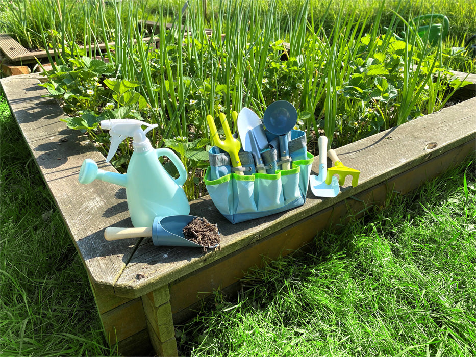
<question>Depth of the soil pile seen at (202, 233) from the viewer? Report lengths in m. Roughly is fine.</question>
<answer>That's 0.91 m.</answer>
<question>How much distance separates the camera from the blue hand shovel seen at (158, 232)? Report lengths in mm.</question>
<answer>894 mm, roughly.</answer>
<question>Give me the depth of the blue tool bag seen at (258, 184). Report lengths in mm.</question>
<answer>It's roughly 968 mm from the lens.</answer>
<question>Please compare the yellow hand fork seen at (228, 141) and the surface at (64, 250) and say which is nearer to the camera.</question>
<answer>The yellow hand fork seen at (228, 141) is the nearer one.</answer>
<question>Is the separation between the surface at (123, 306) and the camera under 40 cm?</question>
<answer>No.</answer>
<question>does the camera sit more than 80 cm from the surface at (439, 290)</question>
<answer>Yes.</answer>
